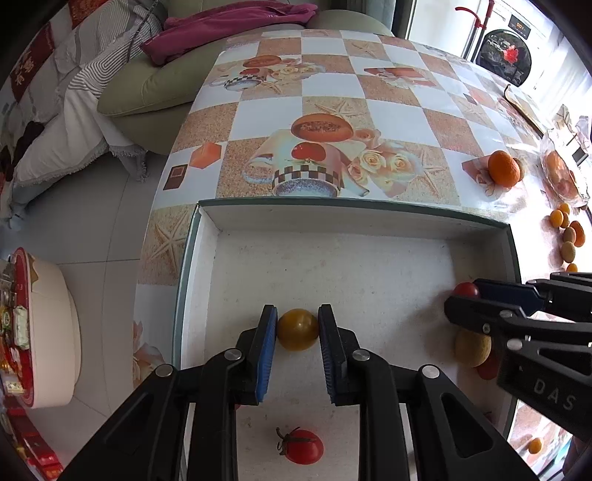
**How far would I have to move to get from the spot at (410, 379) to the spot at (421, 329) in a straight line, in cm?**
7 centimeters.

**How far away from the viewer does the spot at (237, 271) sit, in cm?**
14 centimeters.

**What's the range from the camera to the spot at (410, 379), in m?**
0.07 meters.

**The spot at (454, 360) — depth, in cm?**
11 centimeters.

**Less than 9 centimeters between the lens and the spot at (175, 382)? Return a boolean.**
True

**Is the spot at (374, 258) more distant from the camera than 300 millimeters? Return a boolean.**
False

